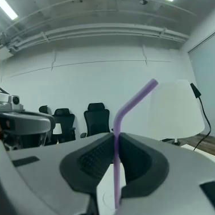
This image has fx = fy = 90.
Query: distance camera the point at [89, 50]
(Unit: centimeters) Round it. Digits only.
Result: 194
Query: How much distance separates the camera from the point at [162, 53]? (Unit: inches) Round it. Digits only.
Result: 74
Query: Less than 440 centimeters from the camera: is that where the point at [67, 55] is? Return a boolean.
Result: true
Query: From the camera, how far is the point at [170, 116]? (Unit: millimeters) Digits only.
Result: 208
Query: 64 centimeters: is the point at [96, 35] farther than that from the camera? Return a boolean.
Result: true
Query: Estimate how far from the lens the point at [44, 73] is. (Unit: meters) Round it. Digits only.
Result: 1.97
